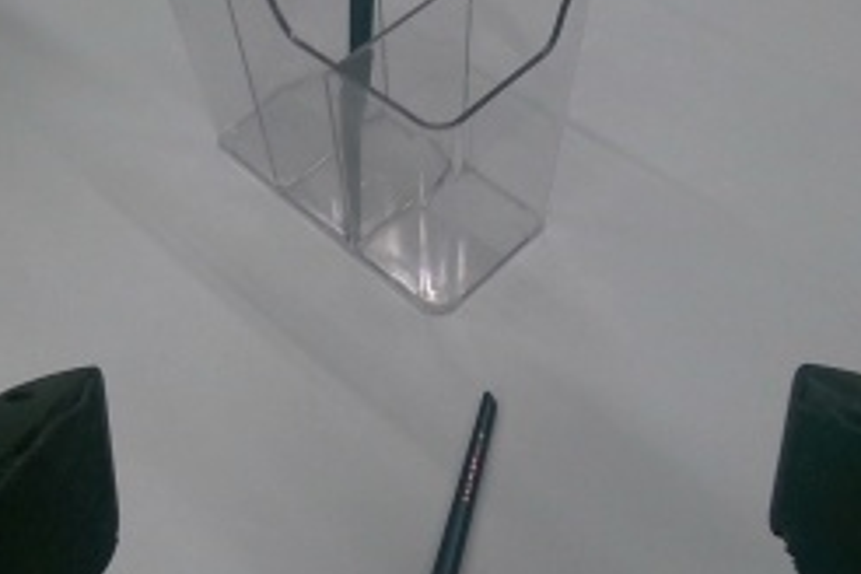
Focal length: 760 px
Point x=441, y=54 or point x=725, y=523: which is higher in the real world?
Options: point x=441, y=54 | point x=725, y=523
point x=441, y=54
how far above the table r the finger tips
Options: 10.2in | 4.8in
4.8in
